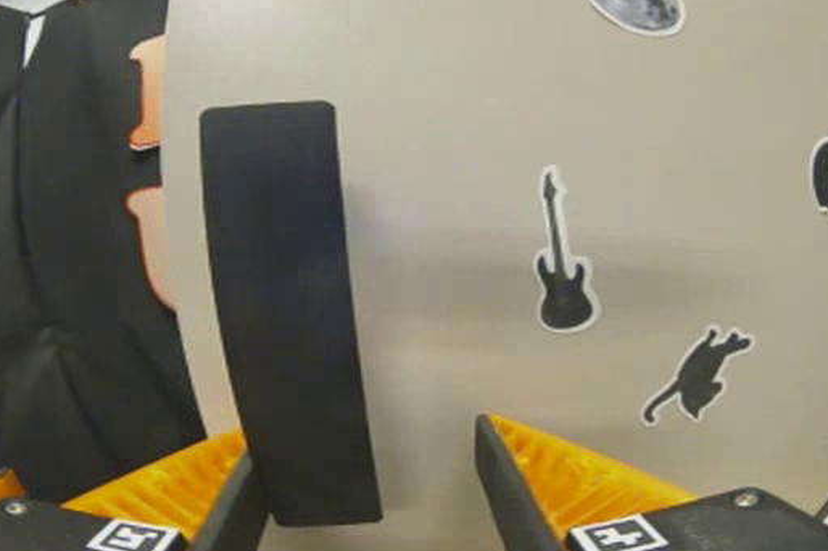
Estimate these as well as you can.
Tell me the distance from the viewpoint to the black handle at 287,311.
116mm
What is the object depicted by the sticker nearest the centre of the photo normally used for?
Playing music
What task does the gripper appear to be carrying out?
Grasping a black handle, likely to open a door
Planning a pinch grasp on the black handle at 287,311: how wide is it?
32mm
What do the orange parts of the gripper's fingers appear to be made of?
They appear to be made of plastic or a rubber-like material.
